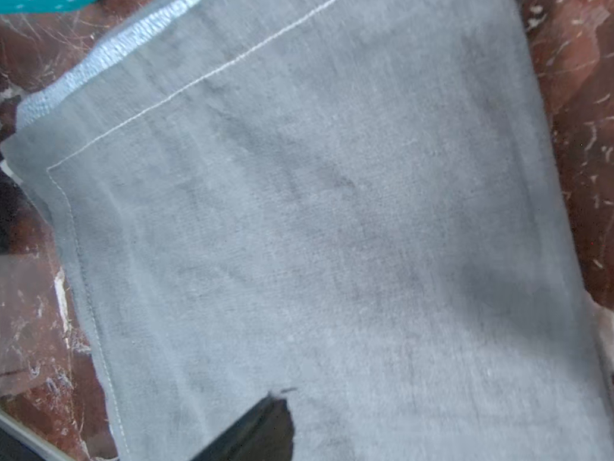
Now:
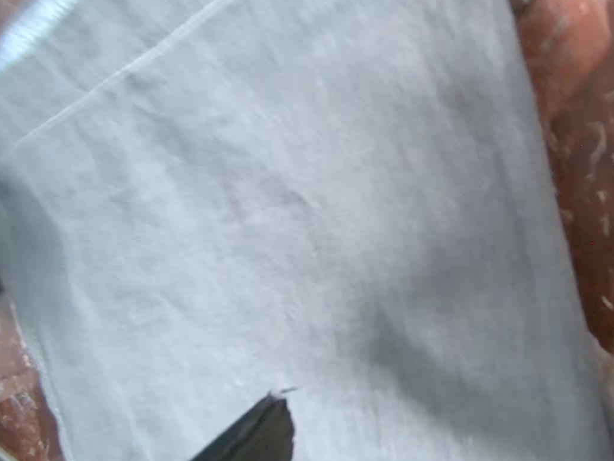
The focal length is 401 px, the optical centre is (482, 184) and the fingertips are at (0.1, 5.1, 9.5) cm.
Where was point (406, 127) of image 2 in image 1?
[444, 123]
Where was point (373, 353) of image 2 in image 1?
[408, 309]
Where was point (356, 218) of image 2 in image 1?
[397, 198]
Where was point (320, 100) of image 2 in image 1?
[374, 102]
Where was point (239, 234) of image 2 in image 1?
[296, 213]
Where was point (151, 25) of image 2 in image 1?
[233, 42]
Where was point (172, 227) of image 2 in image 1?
[235, 209]
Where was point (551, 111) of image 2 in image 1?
[554, 112]
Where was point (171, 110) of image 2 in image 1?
[241, 111]
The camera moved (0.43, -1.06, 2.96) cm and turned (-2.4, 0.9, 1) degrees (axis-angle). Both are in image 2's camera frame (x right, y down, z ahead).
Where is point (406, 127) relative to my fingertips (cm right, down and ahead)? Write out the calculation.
Same point in image 1: (444, 123)
Lens distortion: small
Corrected for the turn = (444, 123) rotated by (2.4, -0.9, -1) degrees = (436, 106)
Disparity in x = 436 − 406 = 30 px
Pixels from centre = 436 − 482 = -46 px
Depth = (focal length × move right − pixels from centre × move ahead) ÷ disparity = (401 × 0.43 − (-46) × 2.96) ÷ 30 = (172.43 − (-136.16)) ÷ 30 = 308.59 ÷ 30 = 10.3 cm
Right of the camera = (x − centre x) × depth ÷ focal length = (406 − 482) × 10.3 ÷ 401 = -2.0 cm
Down from the camera = (y − centre y) × depth ÷ focal length = (127 − 184) × 10.3 ÷ 401 = -1.5 cm
Offset = (right, down, depth) − fingertips = (-2.0, -1.5, 10.3) − (0.1, 5.1, 9.5) = (-2.1, -6.6, 0.8) cm
Between the fingers? no
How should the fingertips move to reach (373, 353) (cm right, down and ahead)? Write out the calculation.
Same point in image 1: (408, 309)
Lens distortion: small
Corrected for the turn = (408, 309) rotated by (2.4, -0.9, -1) degrees = (404, 292)
Disparity in y = 292 − 353 = -61 px
Pixels from centre = 292 − 184 = 108 px
Depth = (focal length × move down − pixels from centre × move ahead) ÷ disparity = (401 × (-1.06) − 108 × 2.96) ÷ (-61) = (-425.06 − 319.68) ÷ (-61) = -744.74 ÷ (-61) = 12.2 cm
Right of the camera ≈ -3.3 cm
Down from the camera ≈ 4.8 cm
Offset = (right, down, depth) − fingertips = (-3.3, 4.8, 12.2) − (0.1, 5.1, 9.5) = (-3.4, -0.3, 2.7) cm
Between the fingers? no
